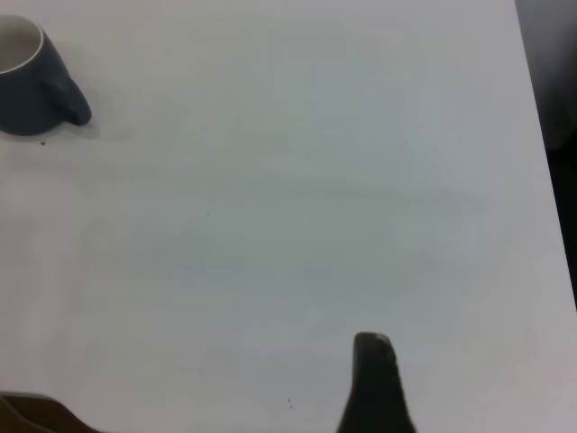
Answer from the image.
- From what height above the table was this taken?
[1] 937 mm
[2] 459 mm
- 2
